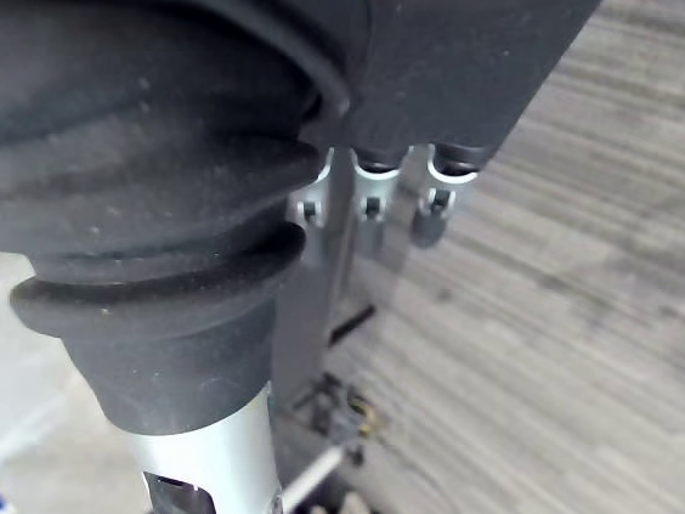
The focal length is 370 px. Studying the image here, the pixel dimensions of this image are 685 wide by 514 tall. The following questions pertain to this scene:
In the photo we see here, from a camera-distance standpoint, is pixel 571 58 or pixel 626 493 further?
pixel 626 493

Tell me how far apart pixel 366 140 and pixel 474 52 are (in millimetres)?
27

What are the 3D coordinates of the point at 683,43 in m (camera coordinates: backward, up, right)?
(-0.466, 0.264, 0.421)

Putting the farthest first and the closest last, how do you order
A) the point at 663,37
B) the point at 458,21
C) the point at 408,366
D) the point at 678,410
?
the point at 408,366 > the point at 678,410 > the point at 663,37 > the point at 458,21

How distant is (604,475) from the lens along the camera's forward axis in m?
0.715

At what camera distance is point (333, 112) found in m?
0.067

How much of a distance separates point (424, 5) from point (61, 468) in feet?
1.975

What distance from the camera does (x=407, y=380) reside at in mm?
1006

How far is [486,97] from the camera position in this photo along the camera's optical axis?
73 mm

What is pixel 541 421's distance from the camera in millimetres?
774

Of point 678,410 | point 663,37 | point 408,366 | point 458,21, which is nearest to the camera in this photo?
point 458,21

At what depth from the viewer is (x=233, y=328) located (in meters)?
0.061

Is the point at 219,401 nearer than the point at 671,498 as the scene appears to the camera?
Yes

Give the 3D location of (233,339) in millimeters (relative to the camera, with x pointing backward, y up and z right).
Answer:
(-62, -14, -19)

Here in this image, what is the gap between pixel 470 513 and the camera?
3.319 feet

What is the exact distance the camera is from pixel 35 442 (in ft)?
1.259

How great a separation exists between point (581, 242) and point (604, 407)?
1.072 feet

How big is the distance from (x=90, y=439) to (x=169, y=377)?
1.727 ft

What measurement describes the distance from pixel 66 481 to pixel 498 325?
2.535 ft

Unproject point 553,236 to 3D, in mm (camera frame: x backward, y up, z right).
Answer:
(-640, 34, 363)

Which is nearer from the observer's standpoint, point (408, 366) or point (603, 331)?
point (603, 331)

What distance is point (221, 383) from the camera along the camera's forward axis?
0.210 feet

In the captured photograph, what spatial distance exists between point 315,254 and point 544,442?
87.6 centimetres
